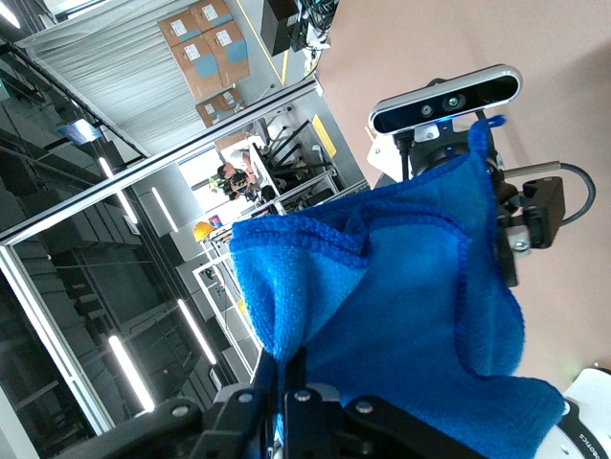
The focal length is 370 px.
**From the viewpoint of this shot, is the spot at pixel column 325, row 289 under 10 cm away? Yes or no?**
No.

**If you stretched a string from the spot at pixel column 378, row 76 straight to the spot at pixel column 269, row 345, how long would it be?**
Around 87.7 cm.

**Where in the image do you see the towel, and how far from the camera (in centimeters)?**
column 411, row 306, 16.4 cm

